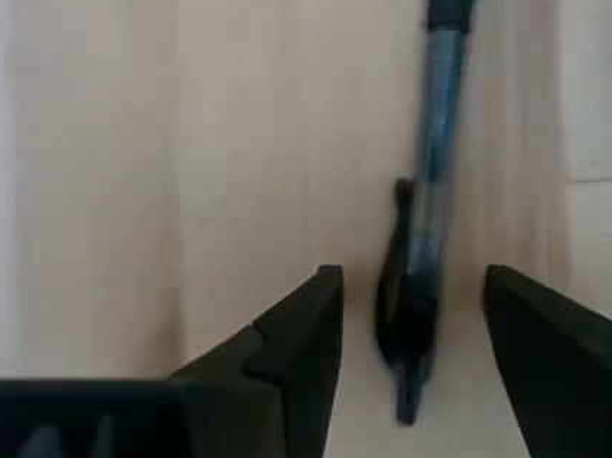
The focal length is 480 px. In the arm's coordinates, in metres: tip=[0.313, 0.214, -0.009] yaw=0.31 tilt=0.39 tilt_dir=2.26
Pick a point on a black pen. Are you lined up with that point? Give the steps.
Black pen: pixel (421, 187)
Where the gripper would land: (415, 282)
Offset right in the image ≈ 0.002 m
Offset up in the image ≈ 0.022 m
Image right, in the arm's axes = (cos(yaw), sin(yaw)) = (cos(0.31), sin(0.31)) = (0.952, 0.305)
Image up, in the arm's axes = (-sin(yaw), cos(yaw)) = (-0.305, 0.952)
Move = offset right × image right + offset up × image up = 0.002 × (0.952, 0.305) + 0.022 × (-0.305, 0.952) = (-0.005, 0.022) m
Target = tip + move = (0.313, 0.214) + (-0.005, 0.022) = (0.308, 0.236) m
Distance to move = √((-0.005)² + 0.022²) = 0.023 m
Lined up (within 0.02 m)? 0.023 ≥ 0.02, so no
